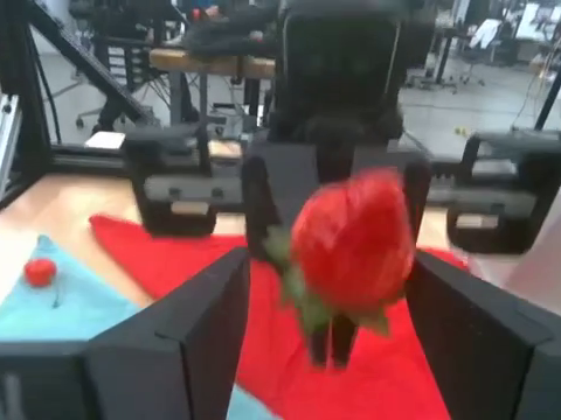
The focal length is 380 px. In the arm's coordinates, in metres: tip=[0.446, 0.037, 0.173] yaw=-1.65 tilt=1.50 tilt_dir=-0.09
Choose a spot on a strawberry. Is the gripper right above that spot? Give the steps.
Strawberry: at (353, 251)
Going straight down, the gripper lands: below the picture
Offset right in the picture ~ 0.004 m
Offset up in the picture ~ -0.013 m (measured parallel to the ground, though from here the point appears above the landing spot)
Picture right, in the arm's axes = (cos(yaw), sin(yaw)) = (cos(-1.65), sin(-1.65)) = (-0.079, -0.997)
Picture up, in the arm's axes = (-sin(yaw), cos(yaw)) = (0.997, -0.079)
Move = offset right * picture right + offset up * picture up = 0.004 * (-0.079, -0.997) + (-0.013) * (0.997, -0.079) = (-0.013, -0.003) m
New position = tip + move = (0.446, 0.037) + (-0.013, -0.003) = (0.433, 0.034) m
Distance to move = sqrt((-0.013)**2 + (-0.003)**2) = 0.013 m
Lined up (within 0.02 m)? 0.013 < 0.02, so yes
